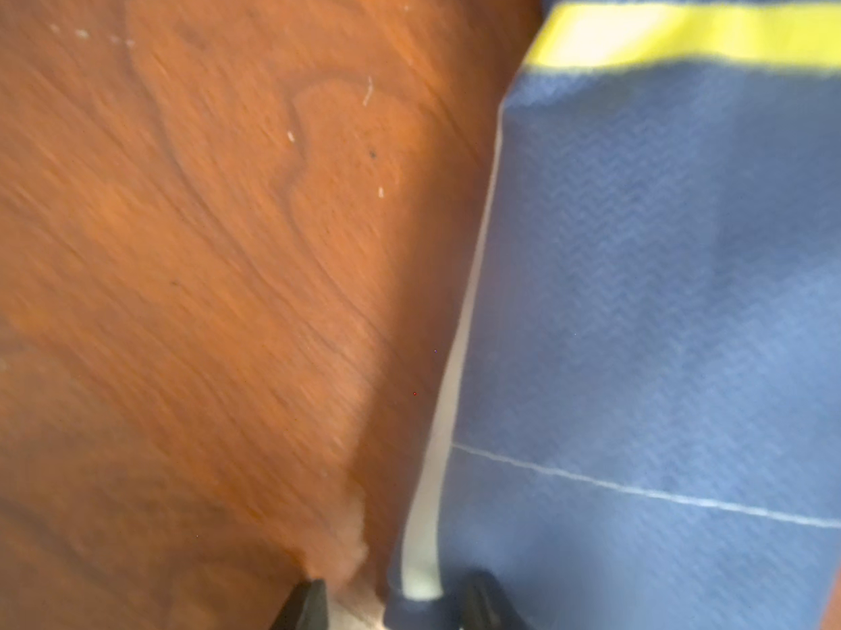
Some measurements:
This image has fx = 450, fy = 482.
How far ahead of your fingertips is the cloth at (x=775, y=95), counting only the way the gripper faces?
2.2 cm.
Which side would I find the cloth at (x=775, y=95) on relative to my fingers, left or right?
Right.
